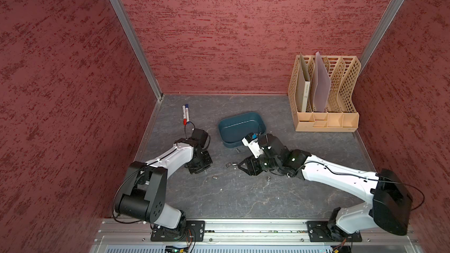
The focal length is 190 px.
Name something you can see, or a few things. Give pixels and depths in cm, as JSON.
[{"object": "beige plastic file organizer", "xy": [342, 115], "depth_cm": 101.8}, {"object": "grey translucent folder", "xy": [321, 90], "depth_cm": 105.0}, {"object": "beige folder in organizer", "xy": [303, 81], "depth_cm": 87.9}]
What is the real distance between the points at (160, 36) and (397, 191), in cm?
109.4
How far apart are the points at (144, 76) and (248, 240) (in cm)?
98.5
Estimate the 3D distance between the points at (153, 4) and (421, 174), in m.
1.288
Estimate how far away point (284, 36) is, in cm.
96.0
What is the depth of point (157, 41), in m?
0.983
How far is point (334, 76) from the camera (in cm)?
113.5
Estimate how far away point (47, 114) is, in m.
0.553
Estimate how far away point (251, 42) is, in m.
0.986
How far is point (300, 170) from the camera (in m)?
0.551
